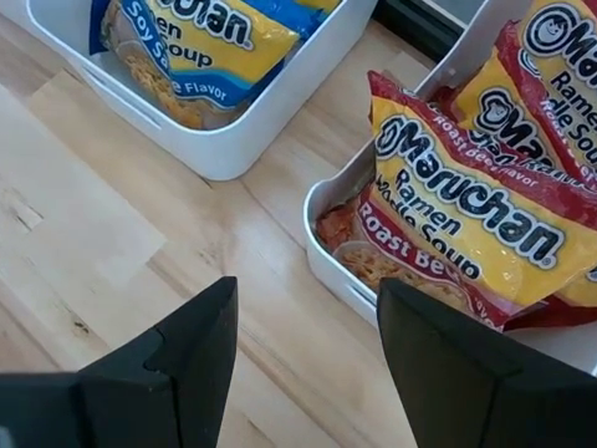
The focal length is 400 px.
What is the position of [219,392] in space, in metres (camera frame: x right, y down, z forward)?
(-0.017, 0.036, 0.083)

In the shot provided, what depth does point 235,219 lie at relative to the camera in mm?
262

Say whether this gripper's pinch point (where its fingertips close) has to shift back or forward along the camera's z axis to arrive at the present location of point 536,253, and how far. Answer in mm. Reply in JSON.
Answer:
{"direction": "forward", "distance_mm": 38}

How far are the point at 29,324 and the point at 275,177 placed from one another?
7.06 inches

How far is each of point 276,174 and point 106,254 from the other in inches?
4.82

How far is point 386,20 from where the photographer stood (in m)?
0.308

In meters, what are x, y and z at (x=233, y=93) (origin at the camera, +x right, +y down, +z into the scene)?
(-0.033, -0.066, 0.201)

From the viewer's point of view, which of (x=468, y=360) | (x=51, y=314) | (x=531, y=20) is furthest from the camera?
(x=51, y=314)

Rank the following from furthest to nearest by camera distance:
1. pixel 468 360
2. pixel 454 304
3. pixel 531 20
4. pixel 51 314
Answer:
1. pixel 51 314
2. pixel 531 20
3. pixel 454 304
4. pixel 468 360

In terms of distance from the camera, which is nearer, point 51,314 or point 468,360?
point 468,360

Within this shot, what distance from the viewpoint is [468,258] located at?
15.6 cm

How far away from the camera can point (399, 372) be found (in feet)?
0.300

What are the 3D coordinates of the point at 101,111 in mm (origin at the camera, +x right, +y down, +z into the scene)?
(-142, -81, 279)

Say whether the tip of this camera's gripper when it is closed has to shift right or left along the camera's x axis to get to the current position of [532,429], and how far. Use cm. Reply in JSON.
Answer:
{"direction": "right", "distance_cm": 2.6}

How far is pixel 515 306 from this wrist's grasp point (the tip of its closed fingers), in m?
0.086

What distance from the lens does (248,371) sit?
23.4 centimetres

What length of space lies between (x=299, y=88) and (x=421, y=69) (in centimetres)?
10.8

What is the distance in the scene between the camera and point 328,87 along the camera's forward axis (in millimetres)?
295

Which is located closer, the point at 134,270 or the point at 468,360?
the point at 468,360

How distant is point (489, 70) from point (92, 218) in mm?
242

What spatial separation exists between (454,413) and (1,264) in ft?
0.903

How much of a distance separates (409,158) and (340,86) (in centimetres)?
14.1

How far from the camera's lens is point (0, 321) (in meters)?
0.231

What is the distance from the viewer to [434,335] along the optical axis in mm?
76

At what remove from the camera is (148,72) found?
0.231 metres

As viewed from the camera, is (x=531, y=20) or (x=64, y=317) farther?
(x=64, y=317)

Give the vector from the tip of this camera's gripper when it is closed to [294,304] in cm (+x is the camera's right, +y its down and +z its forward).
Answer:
(-0.7, 3.0, 13.8)
